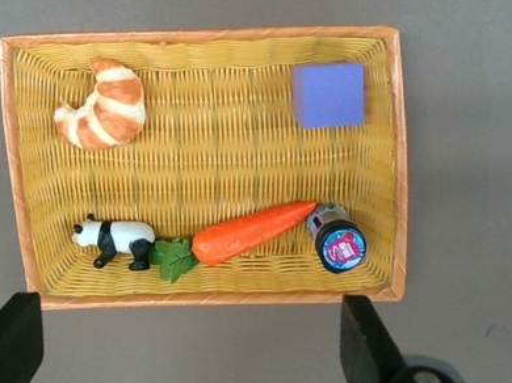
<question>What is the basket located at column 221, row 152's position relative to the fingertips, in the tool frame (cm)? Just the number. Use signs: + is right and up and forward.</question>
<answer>[0.7, 0.5, 40.5]</answer>
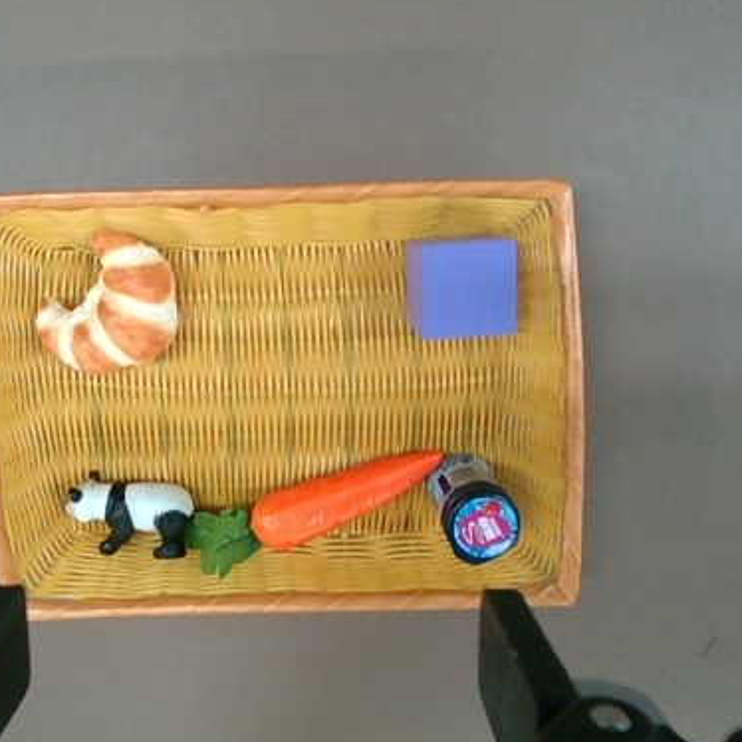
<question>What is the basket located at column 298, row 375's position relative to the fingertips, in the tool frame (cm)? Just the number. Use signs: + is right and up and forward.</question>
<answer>[0.7, 0.5, 39.2]</answer>
